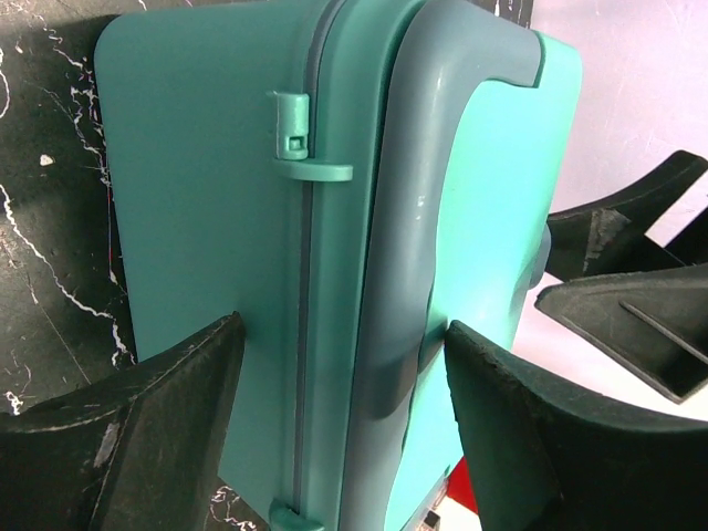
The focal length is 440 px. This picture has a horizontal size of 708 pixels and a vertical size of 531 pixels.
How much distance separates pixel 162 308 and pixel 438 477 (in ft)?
0.476

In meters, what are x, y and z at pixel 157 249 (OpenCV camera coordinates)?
(-0.074, -0.008, 0.170)

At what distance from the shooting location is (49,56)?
0.531 feet

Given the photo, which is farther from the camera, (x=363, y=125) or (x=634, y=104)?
(x=634, y=104)

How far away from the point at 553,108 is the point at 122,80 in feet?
0.512

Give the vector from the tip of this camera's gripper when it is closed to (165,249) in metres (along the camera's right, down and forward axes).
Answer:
(-0.067, -0.026, 0.016)

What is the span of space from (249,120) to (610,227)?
232mm

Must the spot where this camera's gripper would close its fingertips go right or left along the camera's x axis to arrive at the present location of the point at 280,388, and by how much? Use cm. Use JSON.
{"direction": "left", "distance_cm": 1.9}

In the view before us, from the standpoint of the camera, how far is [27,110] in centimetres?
16.2

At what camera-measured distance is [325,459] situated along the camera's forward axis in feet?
0.445

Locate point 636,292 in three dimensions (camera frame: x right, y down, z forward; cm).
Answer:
(12.7, 1.1, 18.8)

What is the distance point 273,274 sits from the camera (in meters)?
0.125

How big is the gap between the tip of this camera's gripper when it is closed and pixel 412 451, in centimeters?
5.2

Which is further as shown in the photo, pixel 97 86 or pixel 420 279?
pixel 97 86

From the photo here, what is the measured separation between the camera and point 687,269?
0.187 m

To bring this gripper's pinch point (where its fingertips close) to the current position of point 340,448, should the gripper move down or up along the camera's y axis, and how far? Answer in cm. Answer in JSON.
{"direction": "down", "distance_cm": 3.6}

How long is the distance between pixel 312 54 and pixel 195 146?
0.179 ft

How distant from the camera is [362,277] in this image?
108mm

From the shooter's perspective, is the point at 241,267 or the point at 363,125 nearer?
the point at 363,125

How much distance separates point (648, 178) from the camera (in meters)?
0.257

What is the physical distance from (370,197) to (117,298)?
0.167 m

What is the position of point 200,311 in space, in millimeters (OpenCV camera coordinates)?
(-54, 16, 161)

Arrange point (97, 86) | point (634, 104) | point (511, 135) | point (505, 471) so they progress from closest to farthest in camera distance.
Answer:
1. point (505, 471)
2. point (511, 135)
3. point (97, 86)
4. point (634, 104)

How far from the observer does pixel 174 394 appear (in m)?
0.090

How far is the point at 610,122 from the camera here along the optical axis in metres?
0.572

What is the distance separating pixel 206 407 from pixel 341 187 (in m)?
0.064

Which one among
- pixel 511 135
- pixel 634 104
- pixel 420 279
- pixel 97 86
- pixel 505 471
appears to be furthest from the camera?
pixel 634 104
